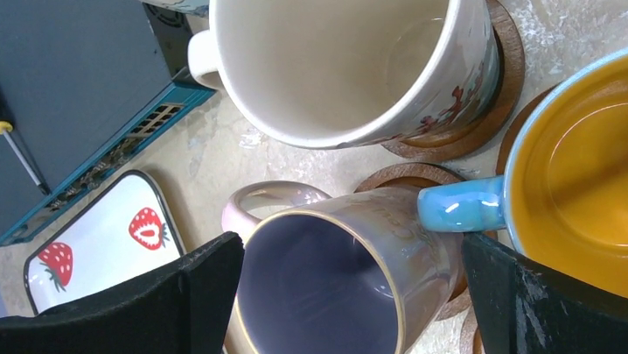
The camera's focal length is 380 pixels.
**Question:** Laying a cloth over one half of the frame, right or left, which half leaves the part of the white strawberry tray located at (118, 240) uncovered?
**Answer:** Right

**Question:** If the coaster located at (437, 146) were pushed sideways toward the image's middle, would it go right or left?
**Answer:** Left

